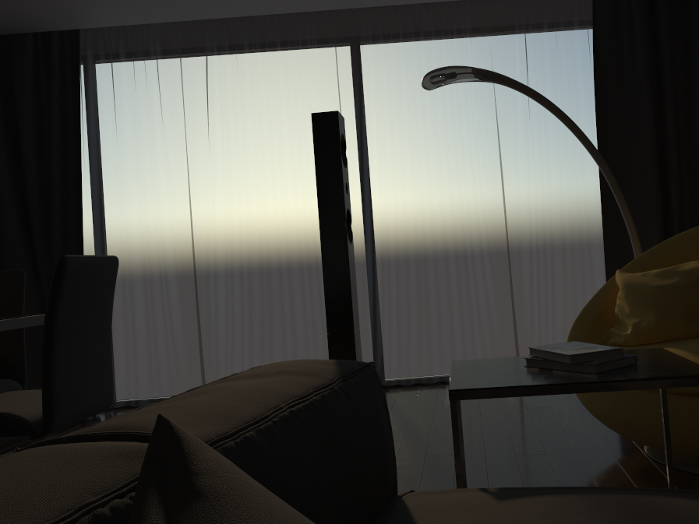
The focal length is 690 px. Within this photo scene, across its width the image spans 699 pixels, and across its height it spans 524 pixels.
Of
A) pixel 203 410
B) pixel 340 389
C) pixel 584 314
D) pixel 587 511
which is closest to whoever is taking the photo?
pixel 203 410

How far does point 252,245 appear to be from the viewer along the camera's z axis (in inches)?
190

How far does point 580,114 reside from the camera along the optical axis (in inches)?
186

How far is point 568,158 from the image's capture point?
186 inches

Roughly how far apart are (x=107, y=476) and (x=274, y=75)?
4.36 metres

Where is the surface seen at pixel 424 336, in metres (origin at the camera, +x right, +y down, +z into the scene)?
(0.52, 0.52, 4.77)

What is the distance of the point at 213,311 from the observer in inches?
191

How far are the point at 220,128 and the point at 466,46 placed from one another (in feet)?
6.03

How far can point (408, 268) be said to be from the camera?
15.6ft

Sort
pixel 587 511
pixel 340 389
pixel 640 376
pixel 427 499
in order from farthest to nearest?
1. pixel 640 376
2. pixel 427 499
3. pixel 340 389
4. pixel 587 511

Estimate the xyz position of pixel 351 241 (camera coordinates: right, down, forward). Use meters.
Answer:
(0.01, -0.06, 1.86)

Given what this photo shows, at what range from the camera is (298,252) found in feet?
15.9

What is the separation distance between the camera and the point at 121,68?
4.90 meters

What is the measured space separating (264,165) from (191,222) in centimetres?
65

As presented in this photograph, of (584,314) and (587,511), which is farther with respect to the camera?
(584,314)

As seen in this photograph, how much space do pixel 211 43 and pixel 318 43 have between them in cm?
75

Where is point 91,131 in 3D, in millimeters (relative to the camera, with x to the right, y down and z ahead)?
(-1790, -910, 4918)

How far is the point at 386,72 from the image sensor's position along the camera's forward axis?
4.83m

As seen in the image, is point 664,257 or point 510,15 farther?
point 510,15

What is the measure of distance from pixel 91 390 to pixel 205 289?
2463 mm

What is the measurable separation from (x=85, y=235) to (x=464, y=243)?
8.73ft

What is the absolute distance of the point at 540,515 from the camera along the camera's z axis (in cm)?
108
